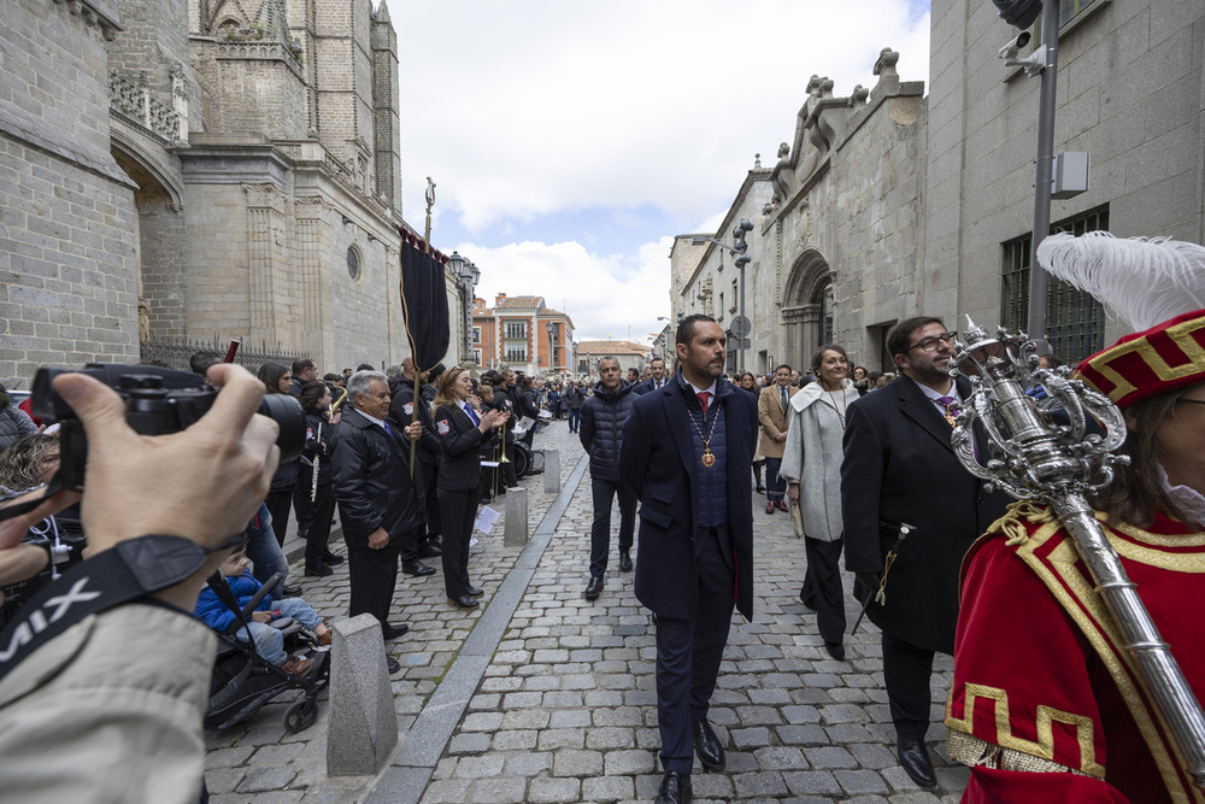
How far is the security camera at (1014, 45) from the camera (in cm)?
489.1
